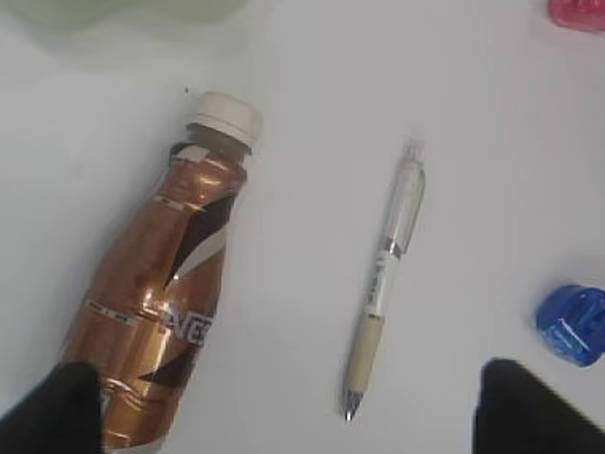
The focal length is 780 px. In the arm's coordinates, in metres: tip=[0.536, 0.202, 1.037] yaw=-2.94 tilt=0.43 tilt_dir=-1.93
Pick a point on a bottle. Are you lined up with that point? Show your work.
Bottle: at (144, 317)
Going straight down, the gripper lands at: (160, 284)
Offset right in the picture ≈ -0.007 m
Offset up in the picture ≈ -0.014 m
Picture right, in the arm's axes = (cos(yaw), sin(yaw)) = (cos(-2.94), sin(-2.94)) = (-0.980, -0.200)
Picture up, in the arm's axes = (-sin(yaw), cos(yaw)) = (0.200, -0.980)
Move = offset right * picture right + offset up * picture up = -0.007 * (-0.980, -0.200) + (-0.014) * (0.200, -0.980) = (0.004, 0.015) m
Goal = tip + move = (0.536, 0.202) + (0.004, 0.015) = (0.540, 0.217) m
Distance to move = sqrt(0.004^2 + 0.015^2) = 0.016 m
Lined up (within 0.02 m)? 0.016 < 0.02, so yes
